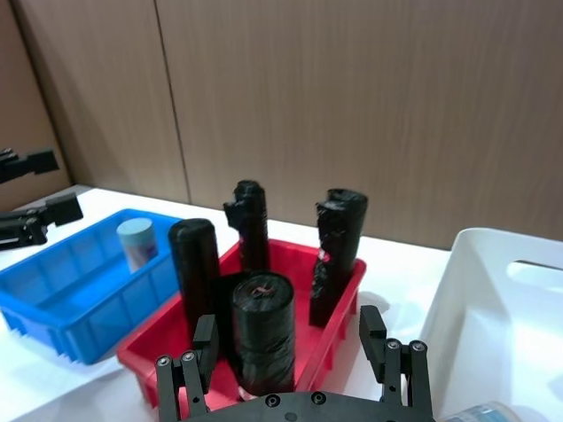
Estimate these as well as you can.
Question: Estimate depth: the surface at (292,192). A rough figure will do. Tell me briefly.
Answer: Roughly 66 cm from the viewpoint.

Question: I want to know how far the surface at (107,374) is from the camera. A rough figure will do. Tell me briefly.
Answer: Depth: 38 cm.

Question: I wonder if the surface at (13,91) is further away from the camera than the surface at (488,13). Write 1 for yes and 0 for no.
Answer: 1

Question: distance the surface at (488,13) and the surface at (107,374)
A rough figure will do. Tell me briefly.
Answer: Straight line: 62 cm.

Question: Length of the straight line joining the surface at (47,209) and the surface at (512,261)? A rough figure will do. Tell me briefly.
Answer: Just about 46 cm.

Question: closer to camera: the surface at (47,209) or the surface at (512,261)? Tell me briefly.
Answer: That would be the surface at (47,209).

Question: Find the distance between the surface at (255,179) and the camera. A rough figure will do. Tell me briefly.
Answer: Depth: 68 cm.

